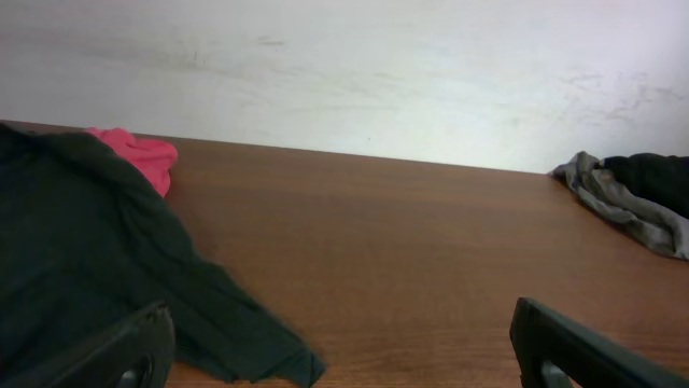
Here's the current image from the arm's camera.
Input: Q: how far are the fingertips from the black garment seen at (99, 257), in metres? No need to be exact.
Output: 0.29
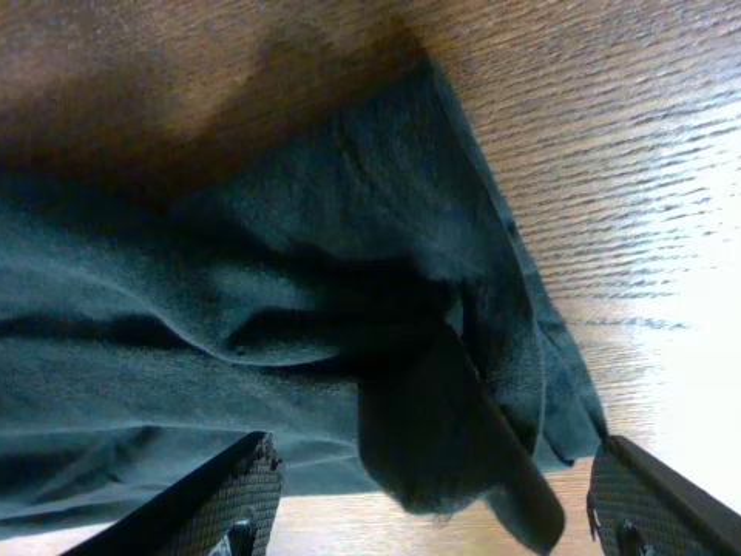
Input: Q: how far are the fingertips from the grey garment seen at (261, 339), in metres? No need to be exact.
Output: 0.07
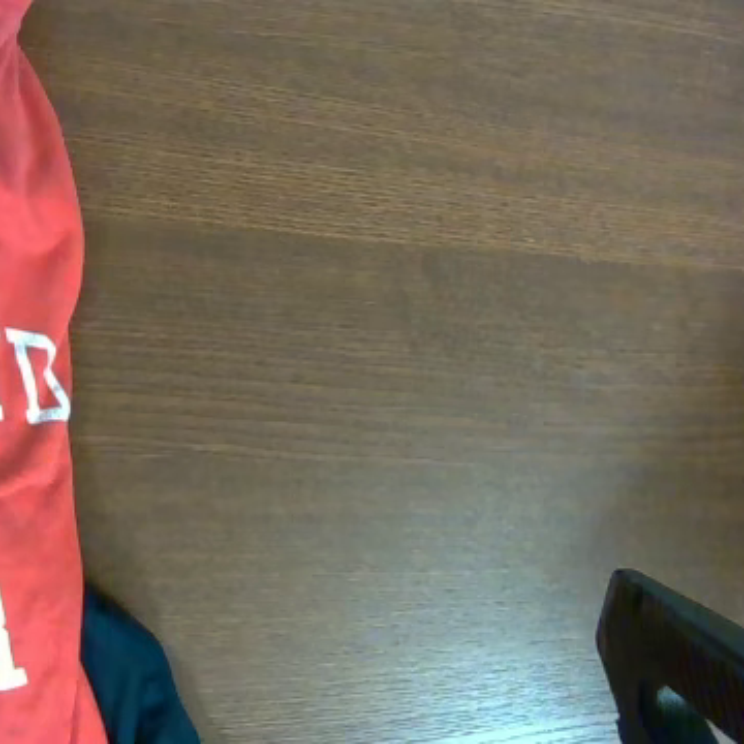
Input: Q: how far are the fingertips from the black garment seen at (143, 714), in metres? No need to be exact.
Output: 0.23
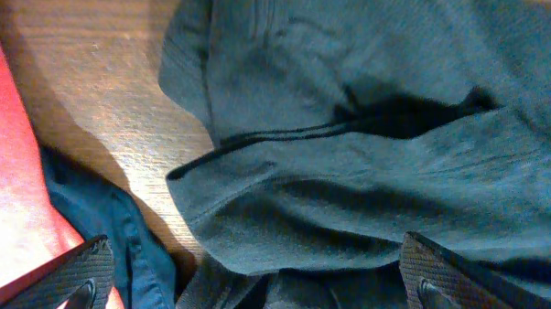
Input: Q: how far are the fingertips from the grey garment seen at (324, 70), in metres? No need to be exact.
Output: 0.09
